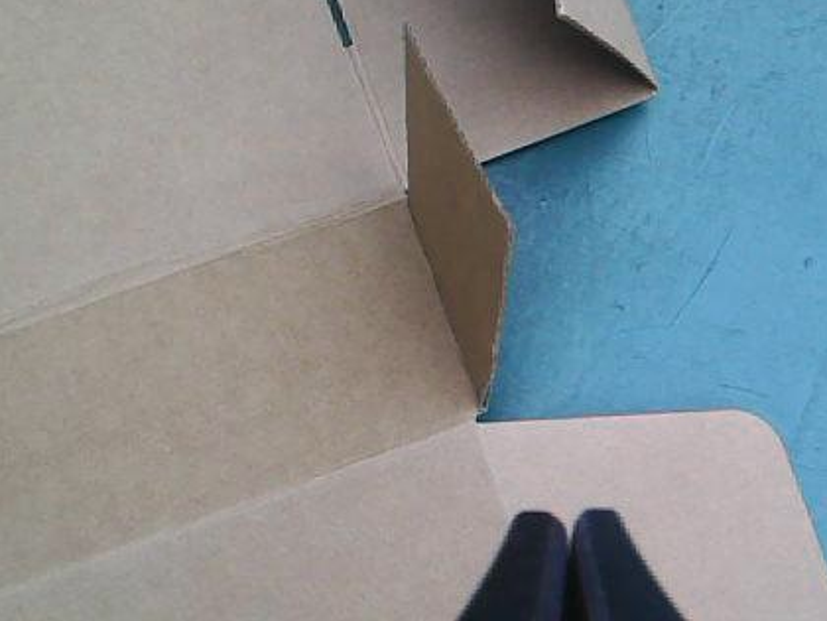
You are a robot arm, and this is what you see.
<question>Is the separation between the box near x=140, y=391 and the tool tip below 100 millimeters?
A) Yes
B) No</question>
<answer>B</answer>
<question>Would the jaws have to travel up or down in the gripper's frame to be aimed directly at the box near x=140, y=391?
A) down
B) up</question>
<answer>A</answer>
